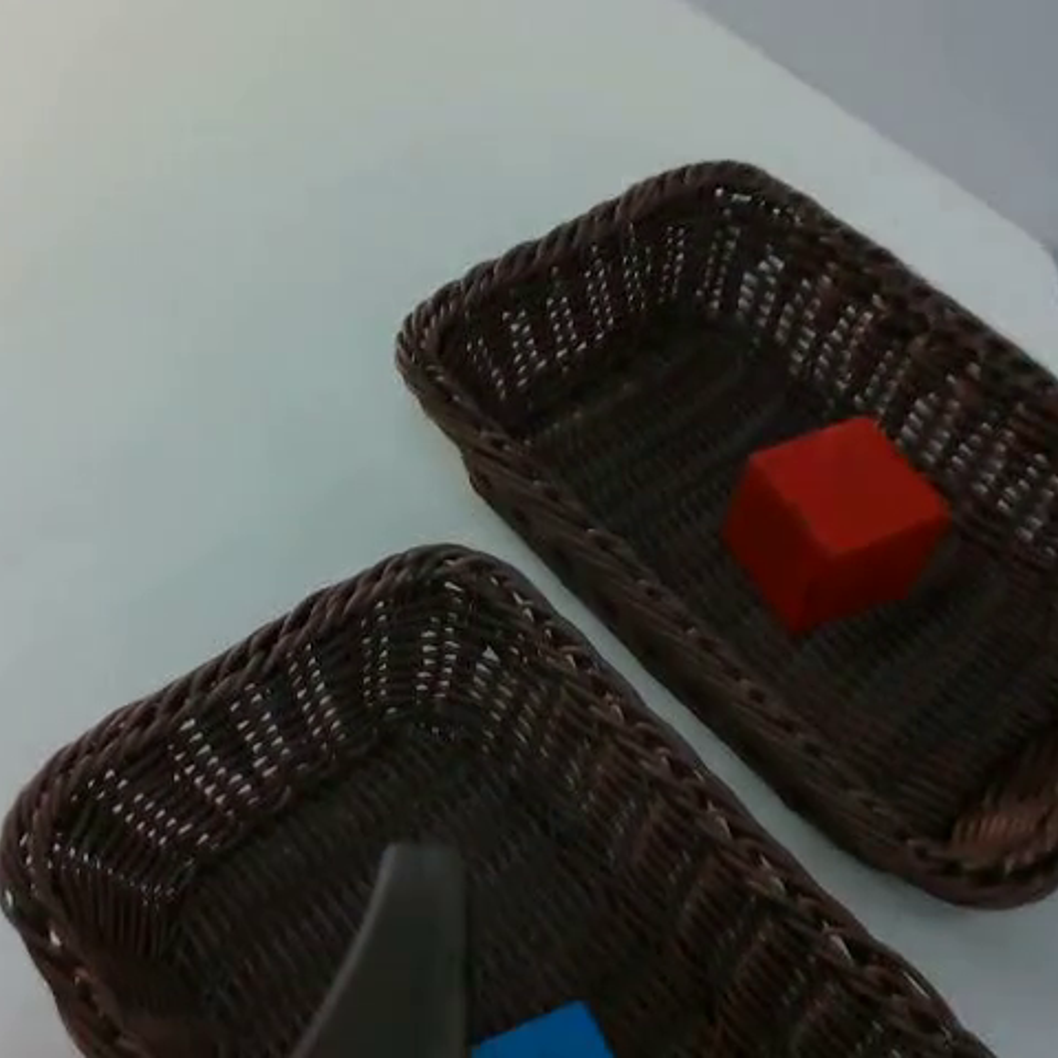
Does the width of the red cube near (832, 527) exceed 30 mm?
A: No
B: Yes
Answer: B: Yes
in the frame, does the basket near (607, 369) sit left or right of the red cube near (832, 527)?
A: right
B: left
Answer: B: left
